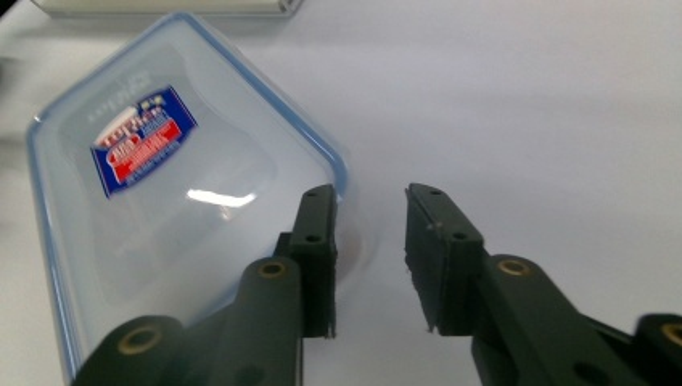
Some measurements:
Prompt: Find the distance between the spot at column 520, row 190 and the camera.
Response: 166 millimeters

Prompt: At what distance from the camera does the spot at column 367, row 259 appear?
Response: 174 millimeters

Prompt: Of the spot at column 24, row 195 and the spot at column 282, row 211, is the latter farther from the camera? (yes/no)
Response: no

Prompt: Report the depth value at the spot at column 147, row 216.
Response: 227 millimeters

